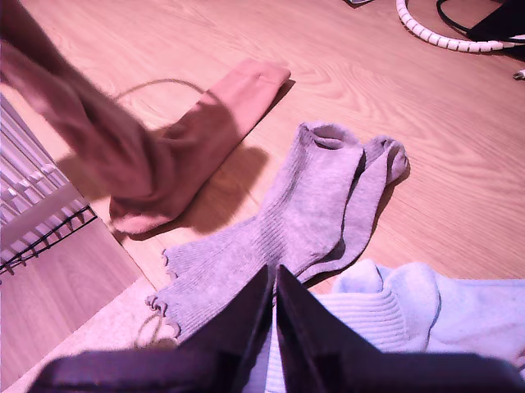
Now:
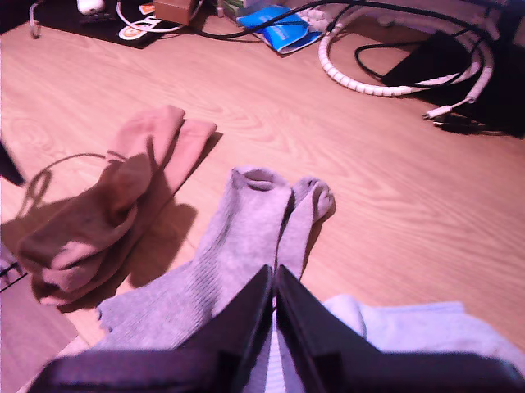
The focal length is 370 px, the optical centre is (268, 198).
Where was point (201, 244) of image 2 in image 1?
[266, 199]
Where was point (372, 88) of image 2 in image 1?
[456, 43]
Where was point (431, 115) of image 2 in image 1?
[523, 75]
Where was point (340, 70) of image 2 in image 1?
[420, 21]
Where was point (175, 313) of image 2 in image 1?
[240, 265]
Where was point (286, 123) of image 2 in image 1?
[357, 79]
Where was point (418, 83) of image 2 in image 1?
[512, 37]
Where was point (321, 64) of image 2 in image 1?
[399, 15]
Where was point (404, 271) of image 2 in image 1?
[484, 243]
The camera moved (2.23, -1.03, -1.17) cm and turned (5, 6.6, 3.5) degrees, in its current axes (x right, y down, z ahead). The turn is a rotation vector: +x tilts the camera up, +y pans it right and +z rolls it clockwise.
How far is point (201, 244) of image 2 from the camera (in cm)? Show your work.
Same point in image 1: (266, 199)
Lens distortion: small
Without the rotation = (266, 199) rotated by (-5, -6.6, -3.5) degrees = (224, 233)
Disparity in x = 224 - 201 = 23 px
Pixels from centre = 224 - 268 = -44 px
Depth = (focal length · move right - pixels from centre · move ahead) / disparity = (370 · 2.23 - (-44) · (-1.17)) / 23 = (825.1 - 51.48) / 23 = 773.62 / 23 = 33.6 cm
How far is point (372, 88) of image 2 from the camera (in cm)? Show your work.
Same point in image 1: (456, 43)
Lens distortion: small
Without the rotation = (456, 43) rotated by (-5, -6.6, -3.5) degrees = (392, 77)
Disparity in x = 392 - 372 = 20 px
Pixels from centre = 392 - 268 = 124 px
Depth = (focal length · move right - pixels from centre · move ahead) / disparity = (370 · 2.23 - 124 · (-1.17)) / 20 = (825.1 - (-145.08)) / 20 = 970.18 / 20 = 48.5 cm
